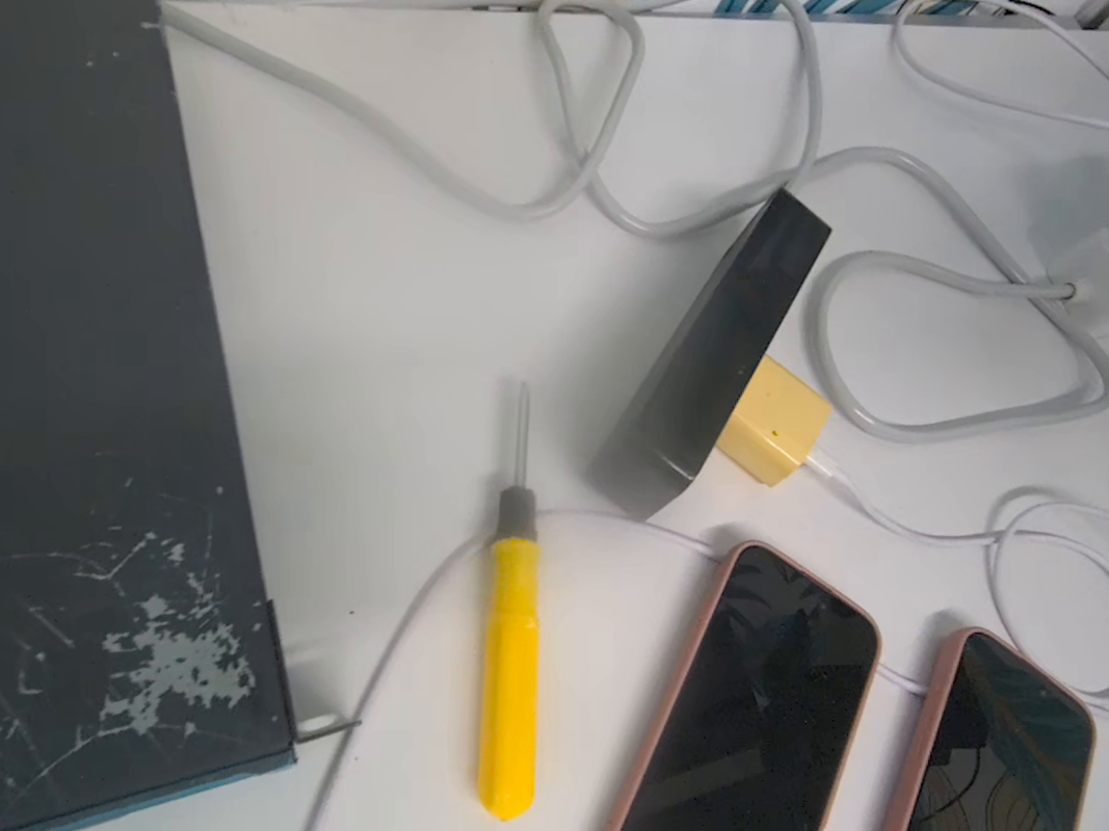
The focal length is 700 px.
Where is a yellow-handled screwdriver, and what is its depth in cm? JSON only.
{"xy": [517, 556], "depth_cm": 26.4}
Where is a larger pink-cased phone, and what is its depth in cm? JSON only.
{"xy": [718, 586], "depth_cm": 28.7}
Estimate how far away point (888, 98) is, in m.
0.43
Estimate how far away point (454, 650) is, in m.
0.27
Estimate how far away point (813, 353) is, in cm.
35.3
